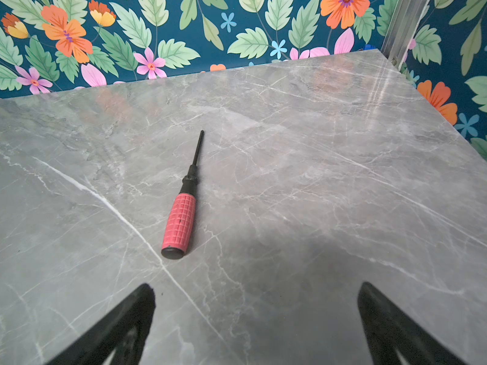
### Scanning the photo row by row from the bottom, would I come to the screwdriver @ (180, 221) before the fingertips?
No.

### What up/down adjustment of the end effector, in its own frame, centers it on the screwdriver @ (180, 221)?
Down: 2.5 cm.

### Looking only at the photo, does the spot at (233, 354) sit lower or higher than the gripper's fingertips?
Lower.

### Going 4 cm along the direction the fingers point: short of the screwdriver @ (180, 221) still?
Yes.

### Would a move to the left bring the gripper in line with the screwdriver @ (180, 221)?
Yes.

